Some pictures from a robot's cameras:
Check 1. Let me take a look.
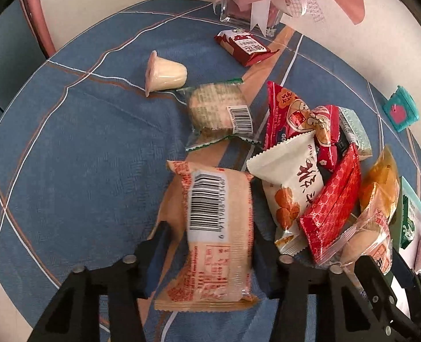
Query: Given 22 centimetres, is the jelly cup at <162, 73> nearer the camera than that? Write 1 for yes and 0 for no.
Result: 1
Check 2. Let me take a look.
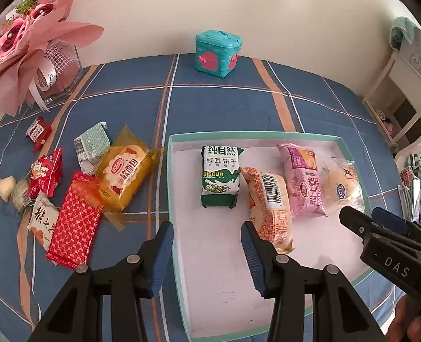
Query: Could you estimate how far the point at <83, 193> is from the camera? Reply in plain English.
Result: The z-distance from the camera to the point at <83, 193> is 15.7 centimetres.
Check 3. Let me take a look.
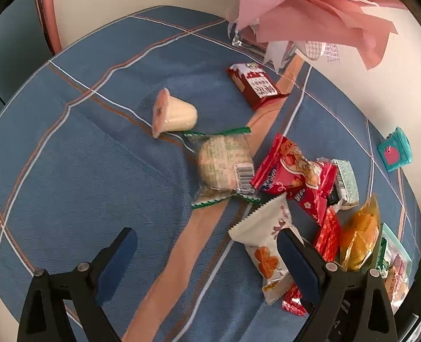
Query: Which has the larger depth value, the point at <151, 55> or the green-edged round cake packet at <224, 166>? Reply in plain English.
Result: Of the two, the point at <151, 55> and the green-edged round cake packet at <224, 166>, the farther is the point at <151, 55>.
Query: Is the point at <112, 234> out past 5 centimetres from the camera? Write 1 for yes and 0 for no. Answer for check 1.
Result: 1
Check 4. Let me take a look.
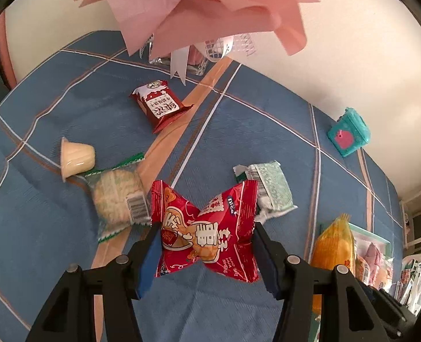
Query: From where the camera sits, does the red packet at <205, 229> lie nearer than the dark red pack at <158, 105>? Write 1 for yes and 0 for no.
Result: 1
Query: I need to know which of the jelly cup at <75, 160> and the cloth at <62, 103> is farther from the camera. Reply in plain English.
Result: Between the cloth at <62, 103> and the jelly cup at <75, 160>, the one that lies farther from the camera is the cloth.
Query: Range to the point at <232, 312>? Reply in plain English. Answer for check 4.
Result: Measured from the camera, the point at <232, 312> is 13.8 centimetres away.
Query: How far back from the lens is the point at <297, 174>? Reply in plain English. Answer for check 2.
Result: The z-distance from the camera to the point at <297, 174> is 19.4 centimetres.
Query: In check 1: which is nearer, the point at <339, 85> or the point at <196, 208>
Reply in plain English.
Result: Comparing the point at <339, 85> and the point at <196, 208>, the smaller distance from the camera belongs to the point at <196, 208>.
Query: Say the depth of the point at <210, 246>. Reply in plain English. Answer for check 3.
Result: The point at <210, 246> sits 13.8 centimetres from the camera.
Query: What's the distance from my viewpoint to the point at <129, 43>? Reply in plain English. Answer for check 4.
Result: Relative to the camera, the point at <129, 43> sits at a depth of 14.5 centimetres.
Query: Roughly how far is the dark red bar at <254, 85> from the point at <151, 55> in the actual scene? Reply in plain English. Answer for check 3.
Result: As the crow flies, the dark red bar at <254, 85> to the point at <151, 55> is 15.8 centimetres.
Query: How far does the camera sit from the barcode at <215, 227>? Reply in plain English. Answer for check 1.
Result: The camera sees the barcode at <215, 227> at a depth of 8.6 centimetres.
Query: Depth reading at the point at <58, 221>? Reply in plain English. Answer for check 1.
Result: The picture puts the point at <58, 221> at a depth of 10.6 centimetres.
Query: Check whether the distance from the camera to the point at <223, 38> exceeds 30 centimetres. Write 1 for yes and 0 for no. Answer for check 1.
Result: 0
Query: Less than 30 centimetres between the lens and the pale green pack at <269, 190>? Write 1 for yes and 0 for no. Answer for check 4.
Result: 1
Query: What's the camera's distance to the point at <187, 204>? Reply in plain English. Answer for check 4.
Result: The z-distance from the camera to the point at <187, 204> is 11.1 centimetres.
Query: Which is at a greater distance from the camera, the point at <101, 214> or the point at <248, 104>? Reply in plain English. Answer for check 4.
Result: Comparing how far the point at <101, 214> and the point at <248, 104> are from the camera, the farther is the point at <248, 104>.
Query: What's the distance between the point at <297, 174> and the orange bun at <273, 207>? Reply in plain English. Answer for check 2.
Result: Going straight from the point at <297, 174> to the orange bun at <273, 207> covers 6.3 centimetres.
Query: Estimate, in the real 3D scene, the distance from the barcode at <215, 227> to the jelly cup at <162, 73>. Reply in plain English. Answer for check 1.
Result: The direct distance between the barcode at <215, 227> and the jelly cup at <162, 73> works out to 13.8 centimetres.
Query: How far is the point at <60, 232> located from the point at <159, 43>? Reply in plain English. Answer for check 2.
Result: From the point at <60, 232> to the point at <159, 43> it is 43.7 centimetres.
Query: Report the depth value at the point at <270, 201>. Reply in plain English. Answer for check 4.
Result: The distance between the lens and the point at <270, 201> is 17.8 centimetres.
